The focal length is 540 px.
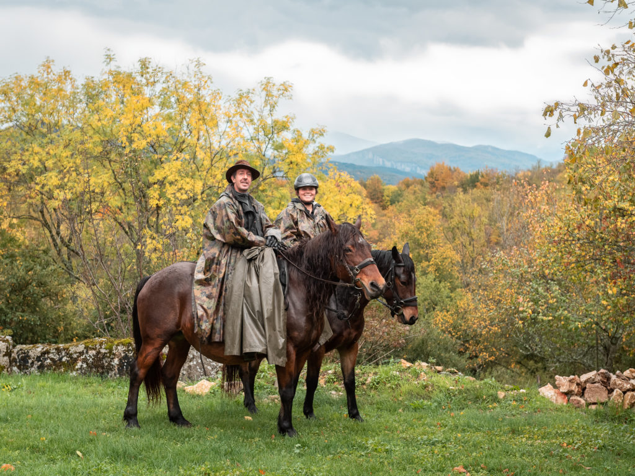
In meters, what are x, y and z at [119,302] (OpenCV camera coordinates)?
(-4.25, 1.39, 11.59)

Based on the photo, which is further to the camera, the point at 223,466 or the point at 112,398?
the point at 112,398

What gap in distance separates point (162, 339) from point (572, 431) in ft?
17.0

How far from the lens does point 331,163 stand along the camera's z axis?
74.6ft

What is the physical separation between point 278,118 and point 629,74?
15697 millimetres

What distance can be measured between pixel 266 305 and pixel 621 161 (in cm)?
436

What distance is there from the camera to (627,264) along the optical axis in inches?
418

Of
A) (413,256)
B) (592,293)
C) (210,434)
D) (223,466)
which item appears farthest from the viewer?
(413,256)

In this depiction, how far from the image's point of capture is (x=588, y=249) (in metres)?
12.4

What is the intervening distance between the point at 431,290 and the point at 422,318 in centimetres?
496

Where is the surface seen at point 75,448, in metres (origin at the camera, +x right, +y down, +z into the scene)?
(-2.41, 2.10, 5.40)

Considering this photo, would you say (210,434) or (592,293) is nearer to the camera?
(210,434)

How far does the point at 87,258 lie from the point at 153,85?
32.8ft

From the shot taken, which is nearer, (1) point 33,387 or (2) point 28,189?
(1) point 33,387

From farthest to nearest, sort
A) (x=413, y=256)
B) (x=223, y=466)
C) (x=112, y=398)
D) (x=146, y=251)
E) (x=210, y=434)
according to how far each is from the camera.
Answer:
(x=413, y=256)
(x=146, y=251)
(x=112, y=398)
(x=210, y=434)
(x=223, y=466)

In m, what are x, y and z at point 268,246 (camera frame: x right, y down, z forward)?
(-0.58, 0.11, 6.36)

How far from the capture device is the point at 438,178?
77.1 metres

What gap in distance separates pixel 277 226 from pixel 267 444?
3.06 meters

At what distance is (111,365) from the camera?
974 cm

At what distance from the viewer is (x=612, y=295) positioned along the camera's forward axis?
13.1 meters

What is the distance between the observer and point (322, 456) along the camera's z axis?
5.57m

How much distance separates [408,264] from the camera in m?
7.33

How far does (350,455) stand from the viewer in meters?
5.64
